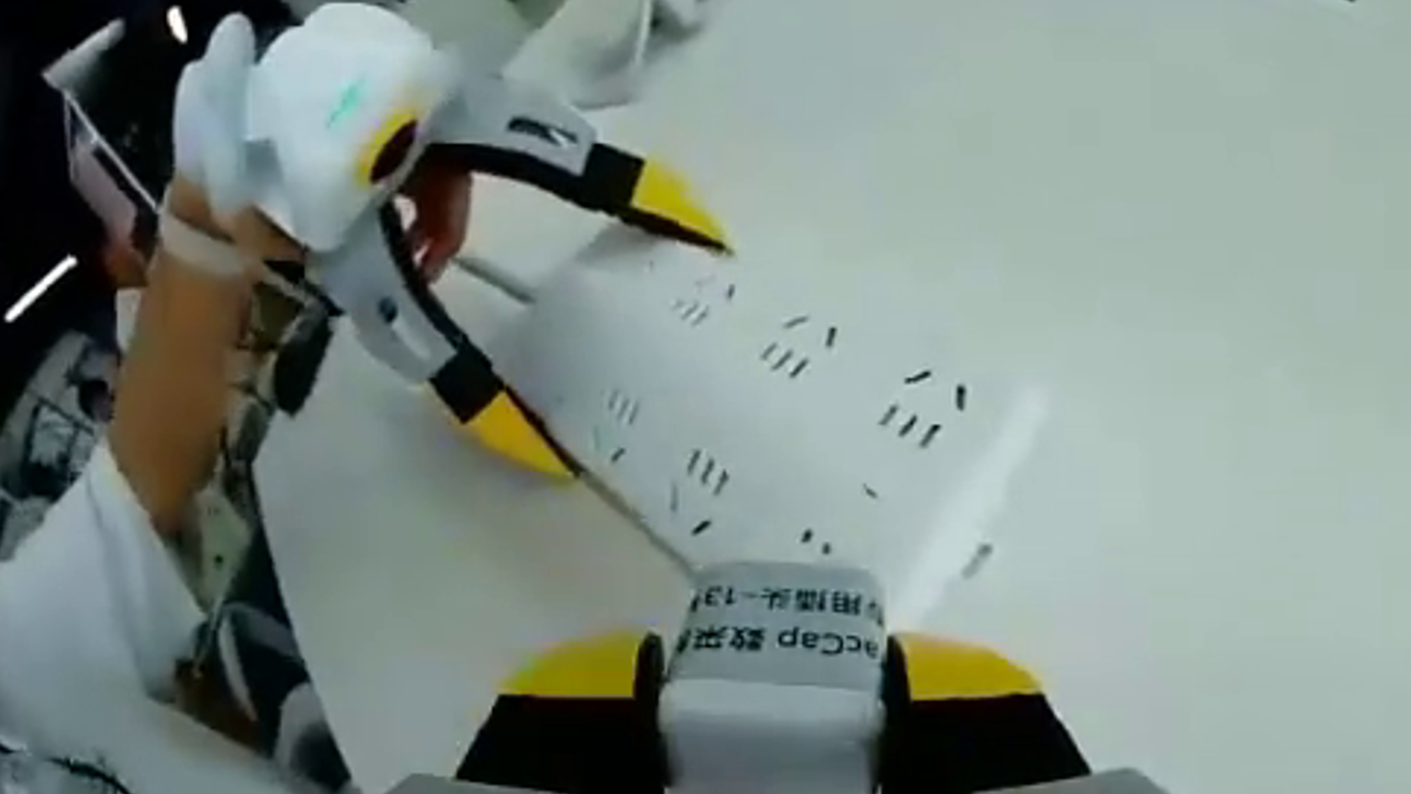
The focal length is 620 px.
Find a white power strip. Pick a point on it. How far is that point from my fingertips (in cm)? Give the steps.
Where the fingertips would meet: pixel (823, 628), depth ≈ 12.8 cm
White power strip: pixel (768, 423), depth ≈ 17.3 cm
Ahead = object depth - fingertip depth = 17.3 - 12.8 = 4.5 cm
Right of the fingertips ≈ -1.2 cm
Down from the fingertips ≈ -4.2 cm
Total distance = √(ahead² + right² + down²) = √(4.5² + (-1.2)² + (-4.2)²) = 6.3 cm
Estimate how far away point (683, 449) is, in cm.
18.5
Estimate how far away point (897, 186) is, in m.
0.228
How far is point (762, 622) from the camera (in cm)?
9.4
